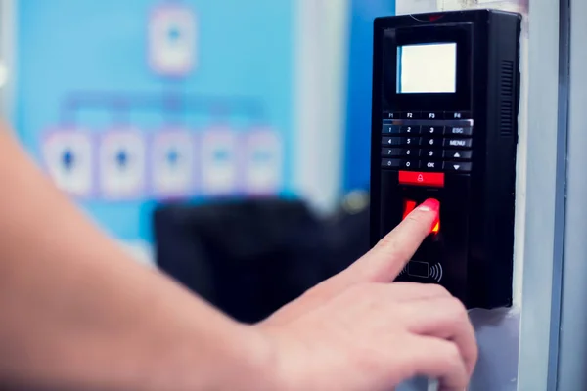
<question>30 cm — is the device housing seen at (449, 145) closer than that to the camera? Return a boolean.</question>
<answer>false</answer>
